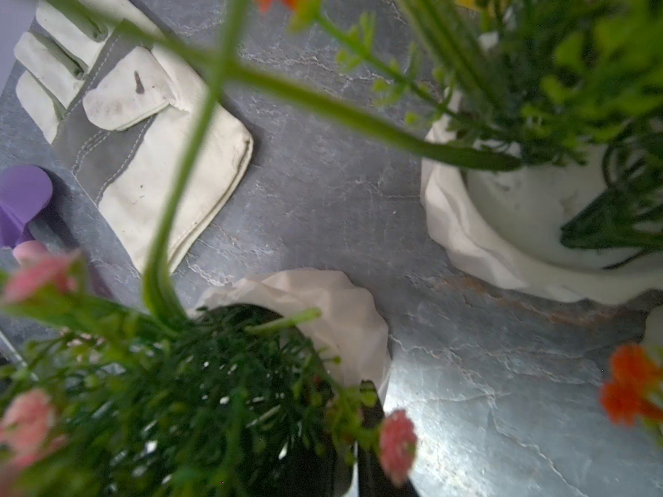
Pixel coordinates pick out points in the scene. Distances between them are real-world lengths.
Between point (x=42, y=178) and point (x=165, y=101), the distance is 13.1 centimetres.
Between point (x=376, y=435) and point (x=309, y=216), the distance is 12.6 centimetres.
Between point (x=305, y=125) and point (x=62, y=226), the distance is 22.4 centimetres.
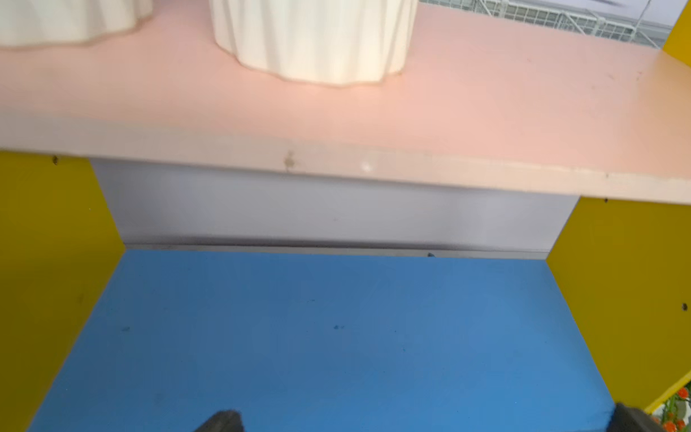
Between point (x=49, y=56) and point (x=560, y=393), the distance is 42.1 centimetres.
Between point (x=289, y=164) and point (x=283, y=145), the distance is 0.7 centimetres.
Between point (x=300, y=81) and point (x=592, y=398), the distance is 38.2 centimetres.
